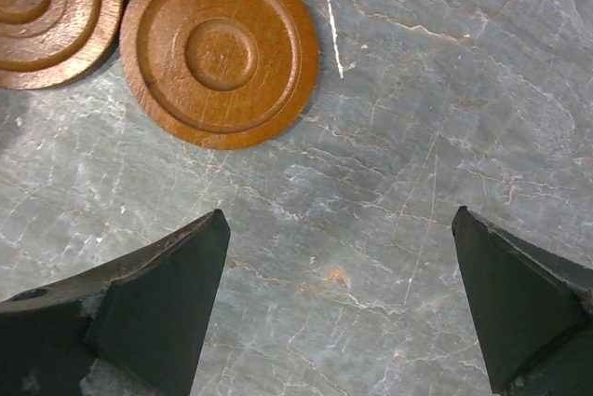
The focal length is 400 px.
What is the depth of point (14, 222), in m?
0.236
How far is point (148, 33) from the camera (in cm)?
22.2
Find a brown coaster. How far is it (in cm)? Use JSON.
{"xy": [219, 48], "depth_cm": 23.3}
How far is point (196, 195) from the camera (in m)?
0.252
